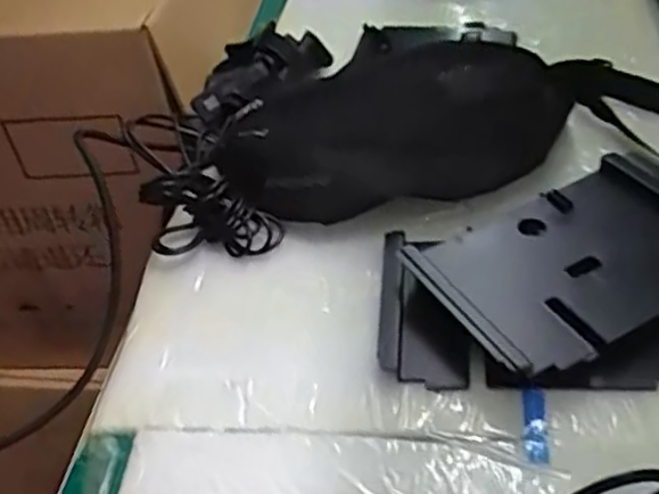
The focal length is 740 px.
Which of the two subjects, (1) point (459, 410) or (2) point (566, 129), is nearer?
(1) point (459, 410)

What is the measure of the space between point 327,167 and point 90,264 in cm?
35.8

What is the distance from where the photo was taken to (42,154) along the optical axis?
2.194ft

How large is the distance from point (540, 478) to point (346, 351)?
0.14 metres

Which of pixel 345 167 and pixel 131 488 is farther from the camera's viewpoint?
pixel 345 167

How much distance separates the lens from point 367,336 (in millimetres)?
473

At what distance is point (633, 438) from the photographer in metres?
0.38

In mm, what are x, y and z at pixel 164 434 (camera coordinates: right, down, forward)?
(-96, 109, 437)

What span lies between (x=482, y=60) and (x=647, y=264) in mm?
229

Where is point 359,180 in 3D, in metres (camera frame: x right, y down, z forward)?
(0.022, -0.049, 0.541)

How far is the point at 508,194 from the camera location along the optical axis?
1.752 ft

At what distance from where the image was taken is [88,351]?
0.88m

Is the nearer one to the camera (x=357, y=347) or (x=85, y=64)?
(x=357, y=347)

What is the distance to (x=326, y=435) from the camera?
418 mm

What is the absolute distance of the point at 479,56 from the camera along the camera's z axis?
23.87 inches

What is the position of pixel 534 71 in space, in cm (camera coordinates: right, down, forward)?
(17.5, -15.1, 62.5)

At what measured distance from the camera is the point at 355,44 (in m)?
0.76

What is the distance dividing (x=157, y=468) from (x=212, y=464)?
0.03 metres

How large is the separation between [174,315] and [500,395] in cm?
22.3

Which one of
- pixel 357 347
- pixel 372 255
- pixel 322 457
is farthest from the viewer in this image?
pixel 372 255

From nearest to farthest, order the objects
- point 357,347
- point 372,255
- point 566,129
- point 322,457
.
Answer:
point 322,457 < point 357,347 < point 372,255 < point 566,129

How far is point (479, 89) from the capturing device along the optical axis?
625 millimetres

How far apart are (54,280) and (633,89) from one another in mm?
604
